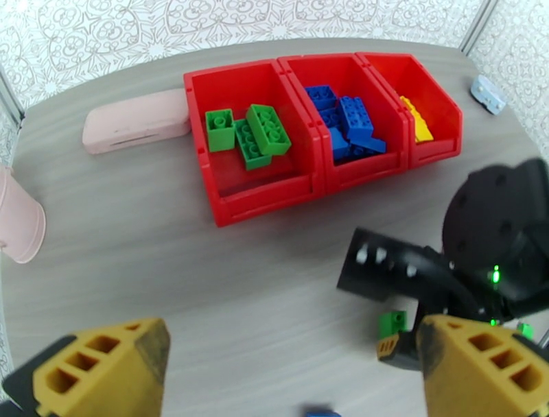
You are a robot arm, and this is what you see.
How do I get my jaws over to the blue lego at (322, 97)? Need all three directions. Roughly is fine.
51 mm to the right, 35 mm up and 353 mm forward, gripper frame.
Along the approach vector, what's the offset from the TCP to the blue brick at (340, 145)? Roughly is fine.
269 mm or so.
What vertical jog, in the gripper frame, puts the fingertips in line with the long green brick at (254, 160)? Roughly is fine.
The TCP, moving up or down in the gripper's own frame to center on the long green brick at (254, 160), needs to go 23 mm down.
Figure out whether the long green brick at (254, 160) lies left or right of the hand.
Left, that's it.
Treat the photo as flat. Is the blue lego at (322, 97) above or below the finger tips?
In the photo, the blue lego at (322, 97) is above the finger tips.
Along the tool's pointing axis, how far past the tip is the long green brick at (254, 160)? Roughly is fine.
Something like 248 mm.
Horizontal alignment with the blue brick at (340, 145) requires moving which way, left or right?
Should be right.
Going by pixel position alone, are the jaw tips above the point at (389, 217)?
No.
